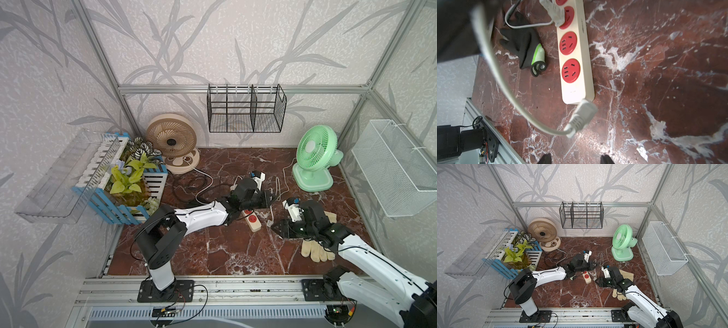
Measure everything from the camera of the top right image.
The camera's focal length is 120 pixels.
Query: how far away is the power strip at (574, 48) from the camera in this shot
I need it in centimeters.
Result: About 19.0 cm.
Query: up or down in the cam view to aim at the black glove at (527, 45)
Result: Nudge it up.
Query: In the left-right direction, how far is the black glove at (527, 45) from the fingers (centimeters)?
Result: Should be 11.9 cm left.
Query: What's the camera's distance to the black glove at (527, 45) (centimeters)?
Result: Close to 29.3 cm.
Query: Shift needed to aim at the power strip at (574, 48), excluding any forward motion (centimeters)?
Result: Go 0.2 cm left and 6.0 cm up.
